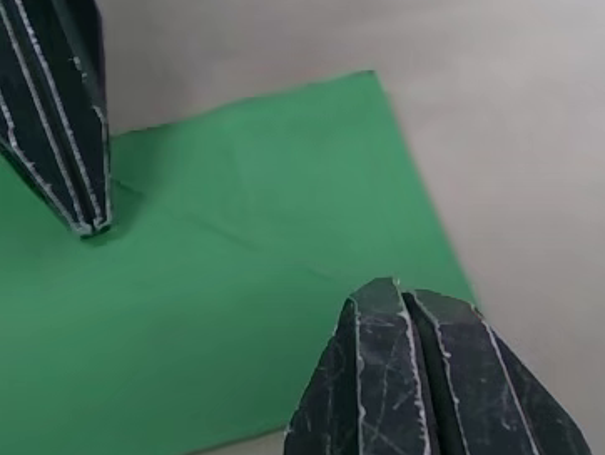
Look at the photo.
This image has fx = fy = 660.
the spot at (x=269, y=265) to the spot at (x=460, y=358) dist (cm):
5.2
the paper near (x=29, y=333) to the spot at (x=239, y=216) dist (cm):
4.1
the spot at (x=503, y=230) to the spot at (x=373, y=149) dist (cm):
3.1
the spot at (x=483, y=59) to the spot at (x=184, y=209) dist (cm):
7.9
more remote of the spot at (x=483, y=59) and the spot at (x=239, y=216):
spot at (x=483, y=59)
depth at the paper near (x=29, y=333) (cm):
11.1
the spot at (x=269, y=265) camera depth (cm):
11.8
